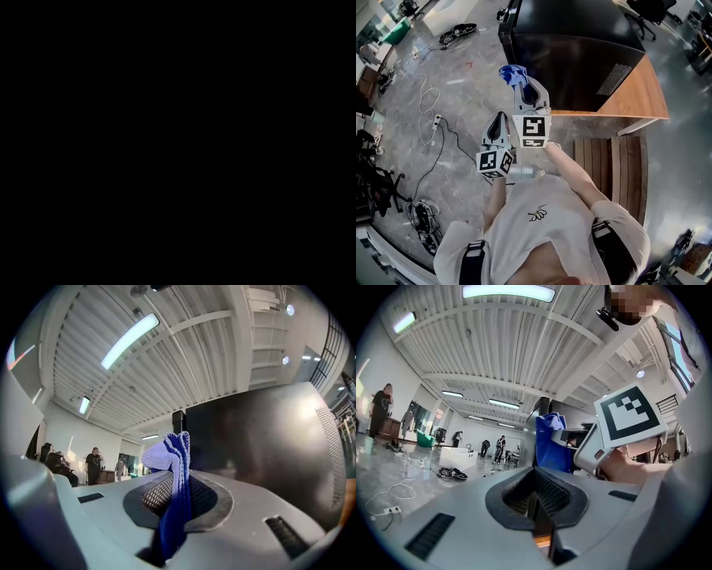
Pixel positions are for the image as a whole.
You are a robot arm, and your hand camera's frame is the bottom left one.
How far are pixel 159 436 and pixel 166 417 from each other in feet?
7.899

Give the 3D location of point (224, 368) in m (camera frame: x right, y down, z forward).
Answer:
(0.972, -1.347, 1.500)

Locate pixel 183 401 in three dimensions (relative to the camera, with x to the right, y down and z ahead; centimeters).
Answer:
(9.7, -83.9, 245.8)

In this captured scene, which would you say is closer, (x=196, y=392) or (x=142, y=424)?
(x=196, y=392)

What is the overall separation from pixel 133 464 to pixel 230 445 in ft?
18.946

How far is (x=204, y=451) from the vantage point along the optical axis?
0.120m

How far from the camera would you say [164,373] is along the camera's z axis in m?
1.632

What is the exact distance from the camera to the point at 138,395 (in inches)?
84.31

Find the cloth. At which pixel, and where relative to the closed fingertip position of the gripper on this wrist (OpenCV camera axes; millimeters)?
(174, 474), offset (1, -3, -21)

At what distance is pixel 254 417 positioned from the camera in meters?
0.103

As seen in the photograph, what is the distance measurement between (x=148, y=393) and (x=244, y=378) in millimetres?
2424

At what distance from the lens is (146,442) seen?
5448 millimetres

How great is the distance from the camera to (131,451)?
181.73 inches

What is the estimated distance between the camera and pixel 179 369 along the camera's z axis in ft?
5.179

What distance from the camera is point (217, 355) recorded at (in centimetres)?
126.0

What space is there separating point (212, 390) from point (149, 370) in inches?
64.87

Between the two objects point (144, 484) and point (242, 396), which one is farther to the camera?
point (242, 396)

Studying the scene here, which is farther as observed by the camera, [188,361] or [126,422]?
[126,422]
